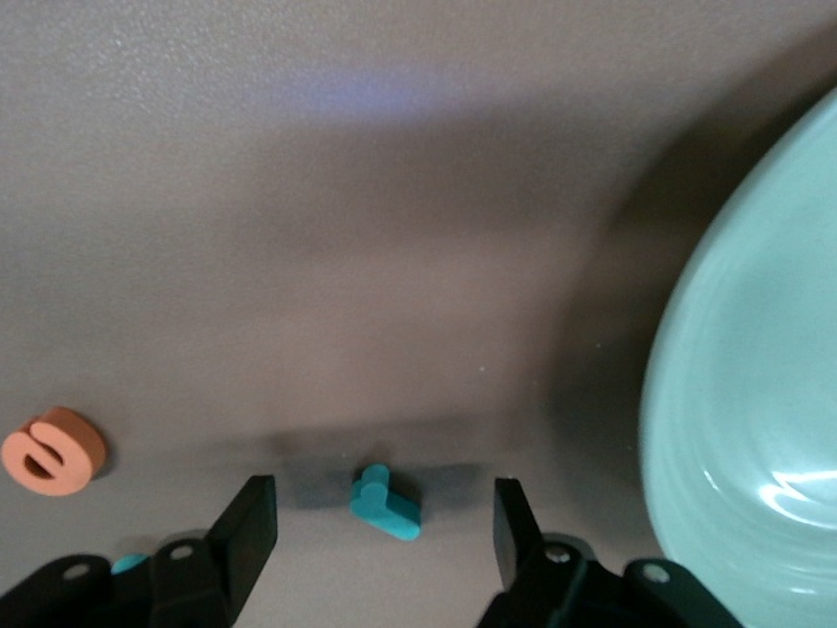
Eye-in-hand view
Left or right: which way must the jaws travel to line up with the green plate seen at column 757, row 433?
Right, no doubt.

